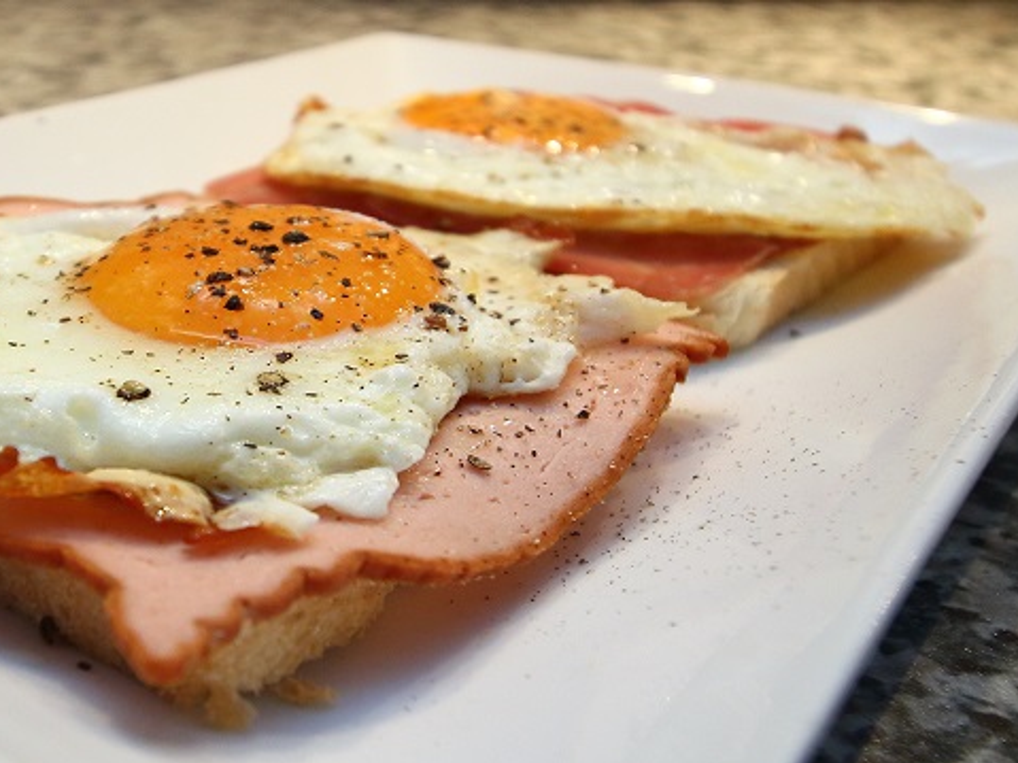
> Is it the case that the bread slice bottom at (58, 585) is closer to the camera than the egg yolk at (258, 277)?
yes
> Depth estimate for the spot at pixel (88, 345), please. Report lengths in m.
Around 0.240 m.
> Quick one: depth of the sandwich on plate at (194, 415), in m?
Roughly 0.223 m.
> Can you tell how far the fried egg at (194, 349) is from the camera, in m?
0.240 m or so.
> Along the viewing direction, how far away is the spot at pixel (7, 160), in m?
Roughly 0.333 m from the viewpoint.
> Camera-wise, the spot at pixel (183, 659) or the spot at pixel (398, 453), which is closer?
The spot at pixel (183, 659) is in front.
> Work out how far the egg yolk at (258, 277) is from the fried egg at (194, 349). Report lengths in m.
Straight line: 0.015 m.
